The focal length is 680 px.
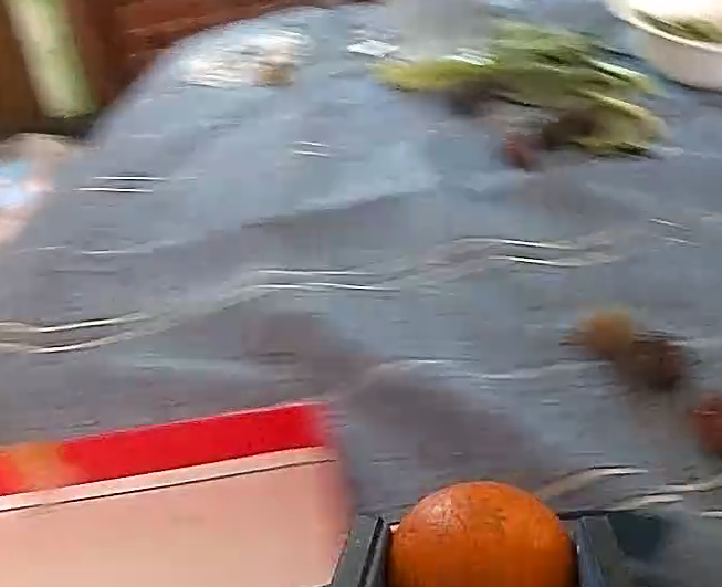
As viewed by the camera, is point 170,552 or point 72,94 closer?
point 170,552

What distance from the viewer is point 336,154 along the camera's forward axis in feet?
1.459

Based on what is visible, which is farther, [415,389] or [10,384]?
[10,384]

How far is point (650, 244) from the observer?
31.9 centimetres

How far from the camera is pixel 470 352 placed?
0.285 metres

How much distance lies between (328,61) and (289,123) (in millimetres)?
122

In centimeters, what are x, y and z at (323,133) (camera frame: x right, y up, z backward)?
(-2.8, 11.3, -47.3)

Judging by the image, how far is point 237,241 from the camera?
38.2 centimetres

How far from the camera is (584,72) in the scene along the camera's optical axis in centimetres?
46.8

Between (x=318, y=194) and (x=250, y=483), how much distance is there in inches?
8.07

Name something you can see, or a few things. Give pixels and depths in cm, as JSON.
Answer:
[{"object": "red tray", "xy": [69, 468], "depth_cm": 24.2}]

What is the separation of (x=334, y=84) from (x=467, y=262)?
0.903 ft

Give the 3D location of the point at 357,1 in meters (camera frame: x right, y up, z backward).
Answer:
(-0.021, 0.502, -1.104)

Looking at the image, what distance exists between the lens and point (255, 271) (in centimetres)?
35.3

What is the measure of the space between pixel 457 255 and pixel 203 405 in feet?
0.466

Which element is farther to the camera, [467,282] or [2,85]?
[2,85]

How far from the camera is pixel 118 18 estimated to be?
120.5 centimetres

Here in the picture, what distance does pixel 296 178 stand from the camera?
42.6 cm
